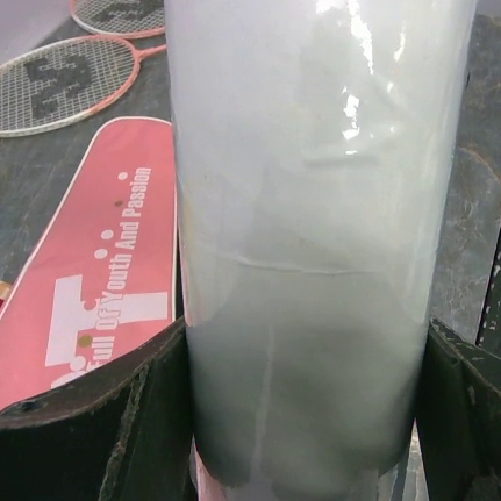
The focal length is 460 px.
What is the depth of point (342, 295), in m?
0.090
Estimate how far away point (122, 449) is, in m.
0.081
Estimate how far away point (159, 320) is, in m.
0.392
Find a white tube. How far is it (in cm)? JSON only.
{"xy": [319, 90], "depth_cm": 7.7}
